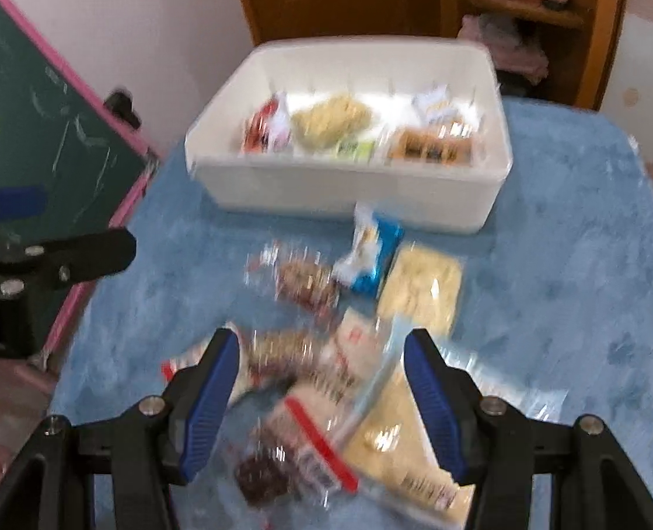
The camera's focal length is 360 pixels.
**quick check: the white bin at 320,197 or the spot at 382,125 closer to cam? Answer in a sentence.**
From the camera's viewpoint, the closer of the white bin at 320,197 and the spot at 382,125 is the white bin at 320,197.

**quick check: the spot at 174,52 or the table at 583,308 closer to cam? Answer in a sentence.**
From the camera's viewpoint, the closer of the spot at 174,52 and the table at 583,308 is the table at 583,308.

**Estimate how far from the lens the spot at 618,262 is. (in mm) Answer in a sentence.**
The spot at 618,262 has a depth from the camera of 269 mm.

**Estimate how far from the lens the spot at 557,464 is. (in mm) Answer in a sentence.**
The range from the camera to the spot at 557,464 is 66 mm.

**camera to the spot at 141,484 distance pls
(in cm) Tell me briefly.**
The spot at 141,484 is at a depth of 5.5 cm.

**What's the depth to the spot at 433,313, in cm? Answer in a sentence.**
In this image, the depth of the spot at 433,313 is roughly 25.9 cm.

